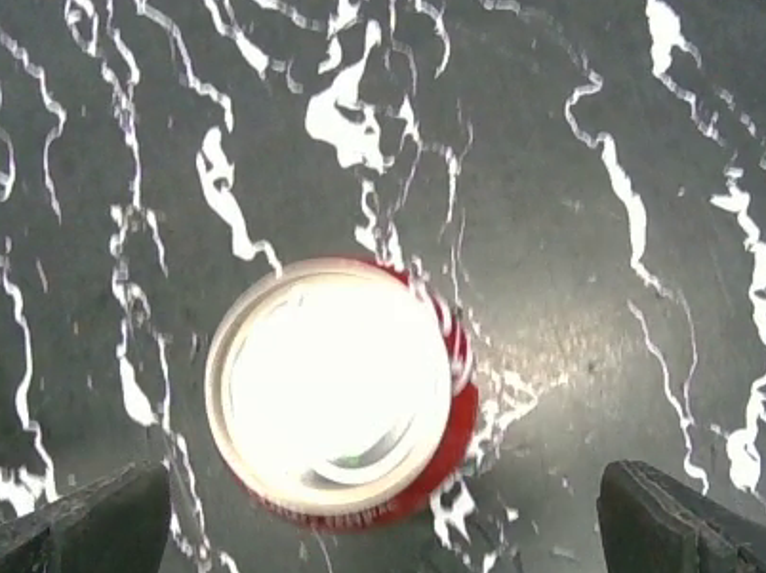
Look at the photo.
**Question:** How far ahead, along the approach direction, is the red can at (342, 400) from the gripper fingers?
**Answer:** 20 millimeters

